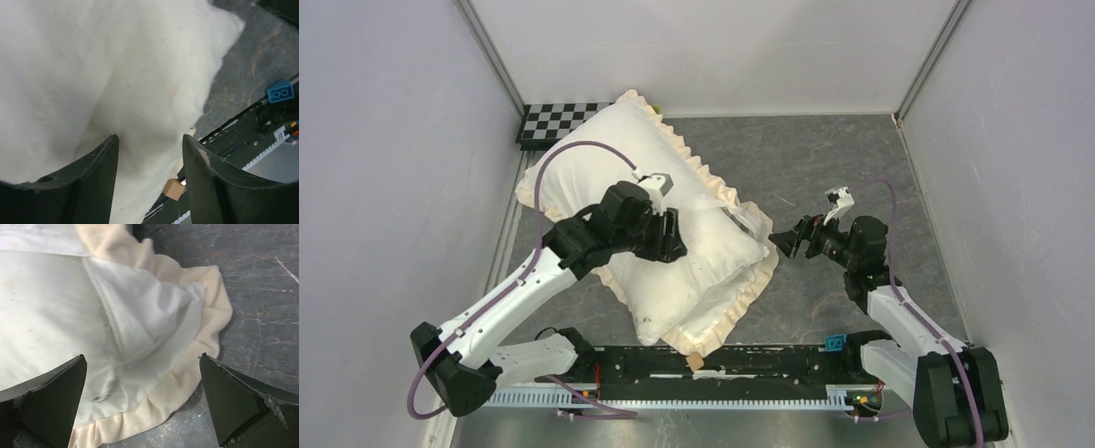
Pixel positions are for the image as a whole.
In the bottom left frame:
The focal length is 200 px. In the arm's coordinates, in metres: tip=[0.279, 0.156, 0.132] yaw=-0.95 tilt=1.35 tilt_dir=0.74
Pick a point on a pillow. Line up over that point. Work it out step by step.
Pillow: pixel (18, 308)
Spot straight below the gripper: (192, 387)
Offset right in the image: about -0.114 m
Offset up in the image: about 0.058 m
Image right, in the arm's axes = (cos(yaw), sin(yaw)) = (cos(-0.95), sin(-0.95)) = (0.582, -0.813)
Image up, in the arm's axes = (-sin(yaw), cos(yaw)) = (0.813, 0.582)
Move = offset right * image right + offset up * image up = -0.114 * (0.582, -0.813) + 0.058 * (0.813, 0.582) = (-0.019, 0.126) m
New position = tip + move = (0.279, 0.156) + (-0.019, 0.126) = (0.260, 0.282) m
Length of the move = sqrt((-0.019)^2 + 0.126^2) = 0.127 m
Lined up to begin with (within 0.02 m)? 0.127 >= 0.02, so no
